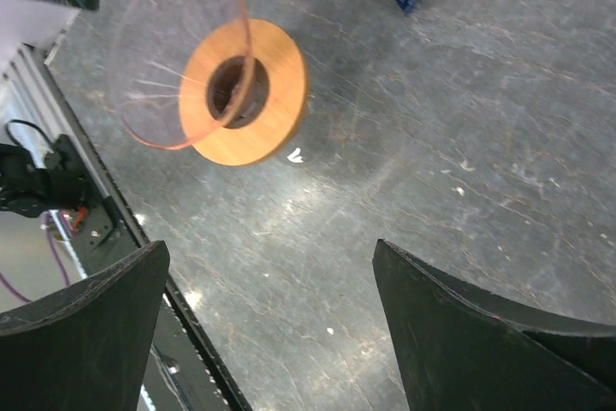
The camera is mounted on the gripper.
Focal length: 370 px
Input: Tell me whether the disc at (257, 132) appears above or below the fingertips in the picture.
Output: Above
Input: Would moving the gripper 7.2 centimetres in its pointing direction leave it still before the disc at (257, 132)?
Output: Yep
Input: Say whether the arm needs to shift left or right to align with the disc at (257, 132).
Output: Left
